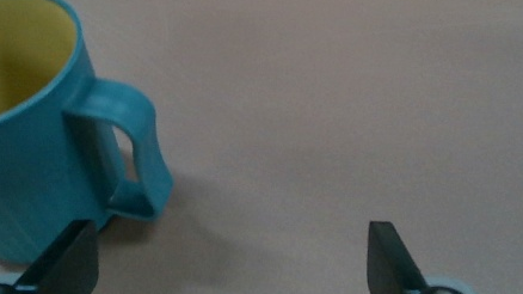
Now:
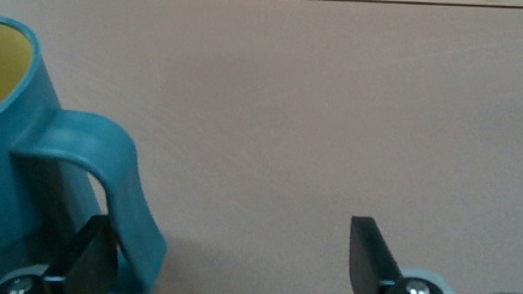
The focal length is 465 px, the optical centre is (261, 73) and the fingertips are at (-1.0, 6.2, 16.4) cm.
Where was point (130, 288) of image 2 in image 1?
[144, 212]
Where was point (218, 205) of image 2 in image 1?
[214, 149]
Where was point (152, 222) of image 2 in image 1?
[162, 162]
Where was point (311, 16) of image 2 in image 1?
out of view
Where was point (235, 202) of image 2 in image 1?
[230, 148]
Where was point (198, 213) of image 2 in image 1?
[198, 154]
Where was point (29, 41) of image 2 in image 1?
[72, 19]
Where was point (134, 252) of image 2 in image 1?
[150, 187]
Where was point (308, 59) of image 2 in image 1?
[302, 23]
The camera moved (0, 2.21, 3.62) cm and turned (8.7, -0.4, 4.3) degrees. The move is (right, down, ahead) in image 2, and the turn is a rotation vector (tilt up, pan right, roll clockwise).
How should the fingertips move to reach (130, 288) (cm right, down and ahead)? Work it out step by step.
In image 1: (144, 212)
Lens distortion: small
Corrected for the turn = (144, 212) rotated by (-8.7, 0.4, -4.3) degrees = (155, 302)
Disparity in x = 155 - 130 = 25 px
Pixels from centre = 155 - 261 = -106 px
Depth = (focal length * move right - pixels from centre * move ahead) / disparity = (465 * 0 - (-106) * 3.62) / 25 = (0 - (-383.72)) / 25 = 383.72 / 25 = 15.3 cm
Right of the camera = (x - centre x) * depth / focal length = (130 - 261) * 15.3 / 465 = -4.3 cm
Down from the camera = (y - centre y) * depth / focal length = (288 - 73) * 15.3 / 465 = 7.1 cm
From the fingertips = (right, down, depth) - fingertips = (-4.3, 7.1, 15.3) - (-1.0, 6.2, 16.4) = (-3.3, 0.9, -1.1) cm
Between the fingers? maybe
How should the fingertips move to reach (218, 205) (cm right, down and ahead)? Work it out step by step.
In image 1: (214, 149)
Lens distortion: small
Corrected for the turn = (214, 149) rotated by (-8.7, 0.4, -4.3) degrees = (224, 227)
Disparity in y = 227 - 205 = 22 px
Pixels from centre = 227 - 73 = 154 px
Depth = (focal length * move down - pixels from centre * move ahead) / disparity = (465 * 2.21 - 154 * 3.62) / 22 = (1027.65 - 557.48) / 22 = 470.17 / 22 = 21.4 cm
Right of the camera = (x - centre x) * depth / focal length = (218 - 261) * 21.4 / 465 = -2.0 cm
Down from the camera = (y - centre y) * depth / focal length = (205 - 73) * 21.4 / 465 = 6.1 cm
From the fingertips = (right, down, depth) - fingertips = (-2.0, 6.1, 21.4) - (-1.0, 6.2, 16.4) = (-1.0, -0.1, 5.0) cm
Between the fingers? no
